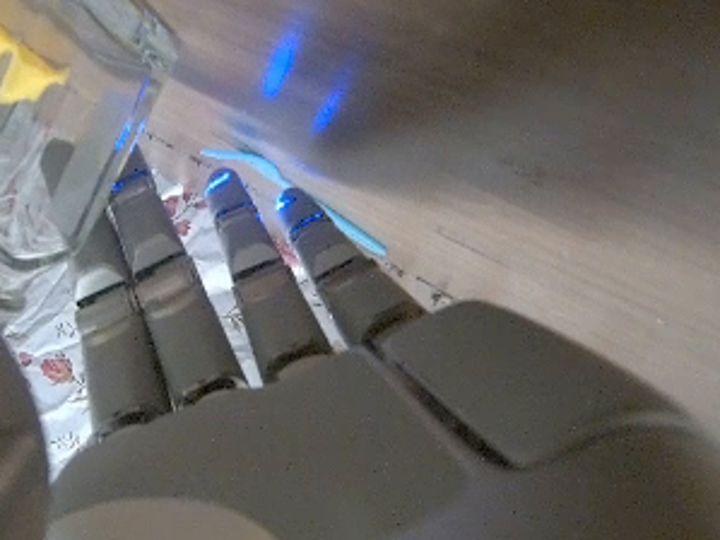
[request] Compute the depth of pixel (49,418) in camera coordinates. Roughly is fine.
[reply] 59 cm
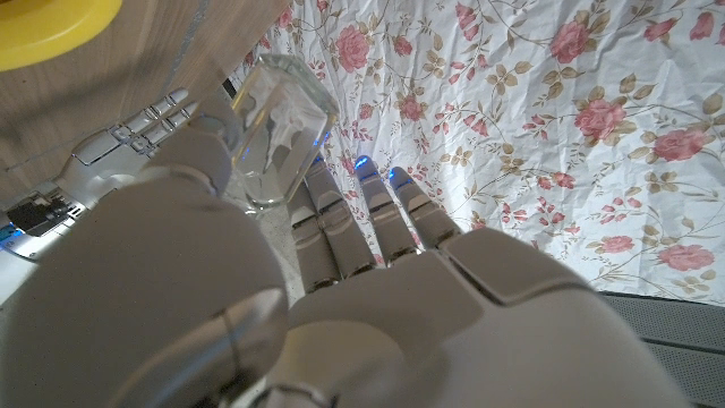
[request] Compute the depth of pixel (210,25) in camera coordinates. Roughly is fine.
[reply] 41 cm
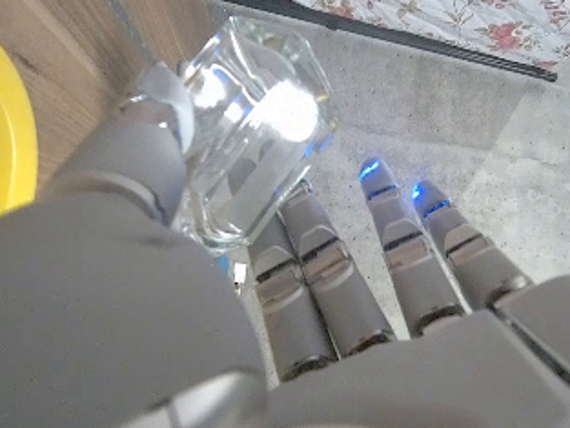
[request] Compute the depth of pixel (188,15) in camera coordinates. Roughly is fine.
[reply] 77 cm
